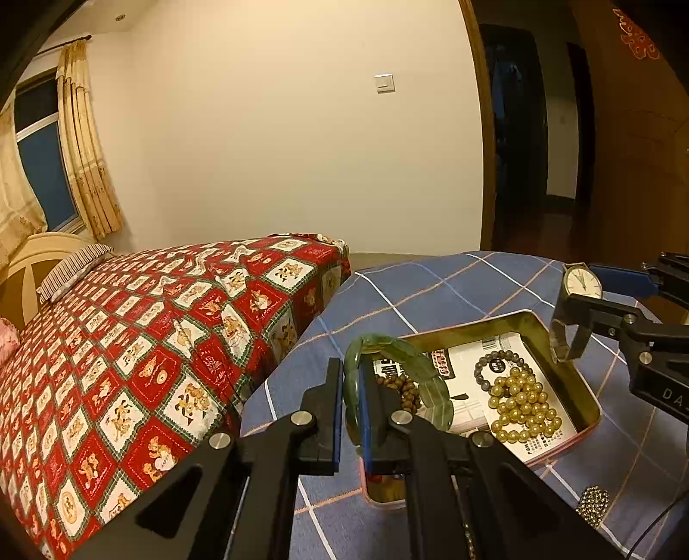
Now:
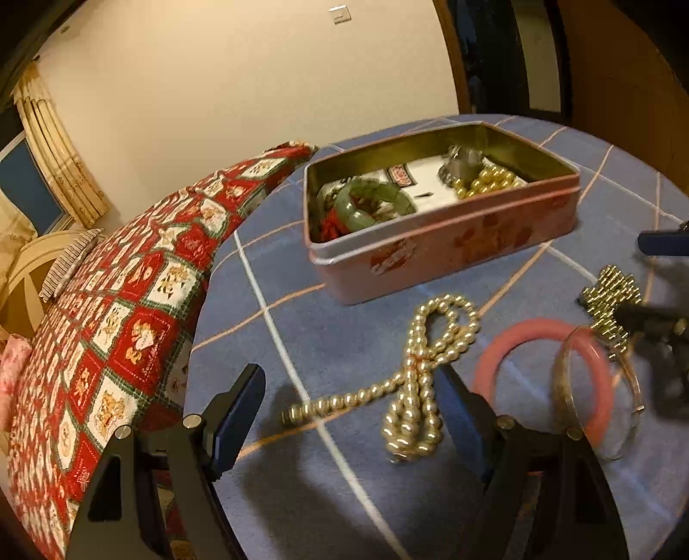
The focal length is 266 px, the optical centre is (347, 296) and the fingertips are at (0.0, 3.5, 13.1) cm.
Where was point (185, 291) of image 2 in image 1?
[207, 422]
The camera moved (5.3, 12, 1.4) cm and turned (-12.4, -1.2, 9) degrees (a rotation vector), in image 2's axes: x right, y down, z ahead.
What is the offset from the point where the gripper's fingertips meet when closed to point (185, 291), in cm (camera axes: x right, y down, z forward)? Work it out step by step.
Match in image 1: (207, 422)
Lens distortion: too large to triangulate
Estimated depth ≈ 27.2 cm
Right of the camera ≈ -19.2 cm
Down from the camera ≈ -0.6 cm
Offset = (right, down, depth) - fingertips = (-19.2, -0.6, 27.2) - (0.0, 3.5, 13.1) = (-19.2, -4.1, 14.1) cm
Between the fingers? no
